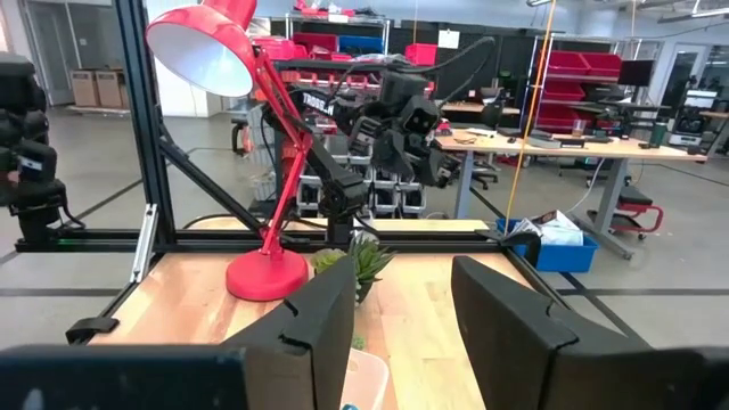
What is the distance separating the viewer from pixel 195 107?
18.611 feet

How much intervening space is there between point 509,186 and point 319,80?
2.503m

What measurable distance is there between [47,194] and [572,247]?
2.595 meters

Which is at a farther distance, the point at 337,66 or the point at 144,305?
the point at 337,66

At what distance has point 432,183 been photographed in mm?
555

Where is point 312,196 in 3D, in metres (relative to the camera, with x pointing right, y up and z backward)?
(-0.358, 0.079, -2.490)

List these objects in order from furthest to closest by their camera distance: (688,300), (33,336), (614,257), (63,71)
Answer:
(63,71)
(614,257)
(688,300)
(33,336)

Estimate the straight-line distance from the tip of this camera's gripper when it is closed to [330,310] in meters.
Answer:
0.042

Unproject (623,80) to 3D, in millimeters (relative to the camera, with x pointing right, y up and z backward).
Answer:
(2794, 1387, -3968)

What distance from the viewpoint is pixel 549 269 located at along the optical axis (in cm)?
244.2

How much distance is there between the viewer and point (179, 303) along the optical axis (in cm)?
60.0

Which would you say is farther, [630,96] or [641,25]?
[641,25]

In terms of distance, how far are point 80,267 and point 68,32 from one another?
5164 mm

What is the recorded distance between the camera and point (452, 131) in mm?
2797

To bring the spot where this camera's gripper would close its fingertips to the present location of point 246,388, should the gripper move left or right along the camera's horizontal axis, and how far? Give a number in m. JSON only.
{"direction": "left", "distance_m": 0.022}

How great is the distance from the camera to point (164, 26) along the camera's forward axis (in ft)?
1.270

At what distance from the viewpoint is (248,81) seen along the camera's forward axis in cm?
44.7

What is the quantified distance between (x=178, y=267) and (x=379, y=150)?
1.481 feet

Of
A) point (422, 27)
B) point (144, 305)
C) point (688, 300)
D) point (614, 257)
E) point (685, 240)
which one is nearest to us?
point (144, 305)

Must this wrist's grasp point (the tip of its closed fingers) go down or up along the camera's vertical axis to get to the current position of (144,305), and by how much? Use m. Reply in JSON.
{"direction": "down", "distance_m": 0.138}

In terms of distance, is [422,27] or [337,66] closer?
[337,66]

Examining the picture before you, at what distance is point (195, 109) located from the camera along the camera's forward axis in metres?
5.681

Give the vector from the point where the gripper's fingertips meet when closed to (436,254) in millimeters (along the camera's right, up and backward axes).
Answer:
(143, -82, -691)

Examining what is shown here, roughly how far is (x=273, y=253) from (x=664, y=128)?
3.104m

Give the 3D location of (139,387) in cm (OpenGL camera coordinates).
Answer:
(-2.2, -1.8, -3.6)

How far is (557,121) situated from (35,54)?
710.4 centimetres

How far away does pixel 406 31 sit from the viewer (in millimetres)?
4588
